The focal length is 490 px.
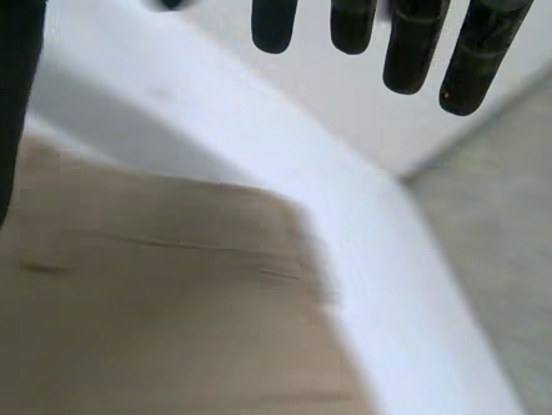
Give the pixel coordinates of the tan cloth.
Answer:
(136,366)

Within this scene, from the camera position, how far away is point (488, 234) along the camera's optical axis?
31.31 inches

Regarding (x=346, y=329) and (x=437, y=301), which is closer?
(x=346, y=329)

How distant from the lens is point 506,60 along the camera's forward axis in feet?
2.676

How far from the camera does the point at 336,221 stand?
0.647 metres

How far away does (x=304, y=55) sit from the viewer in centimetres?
76.1

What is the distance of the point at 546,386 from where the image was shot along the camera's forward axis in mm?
644

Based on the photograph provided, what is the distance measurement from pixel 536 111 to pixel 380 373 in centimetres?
57.5

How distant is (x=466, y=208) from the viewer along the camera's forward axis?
33.31 inches

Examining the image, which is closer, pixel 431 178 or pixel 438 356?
pixel 438 356

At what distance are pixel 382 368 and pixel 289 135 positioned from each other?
14.15 inches

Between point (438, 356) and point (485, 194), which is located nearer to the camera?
point (438, 356)

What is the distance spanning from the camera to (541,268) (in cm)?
71.5

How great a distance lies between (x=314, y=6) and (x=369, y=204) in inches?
11.78

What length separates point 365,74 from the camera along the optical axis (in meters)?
0.795

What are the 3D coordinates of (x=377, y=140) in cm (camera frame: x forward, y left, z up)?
(88.2, -17.9, 11.7)

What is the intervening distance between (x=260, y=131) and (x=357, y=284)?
23.8 cm

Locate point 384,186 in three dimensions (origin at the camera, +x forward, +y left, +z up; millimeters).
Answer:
(869, -188, 35)
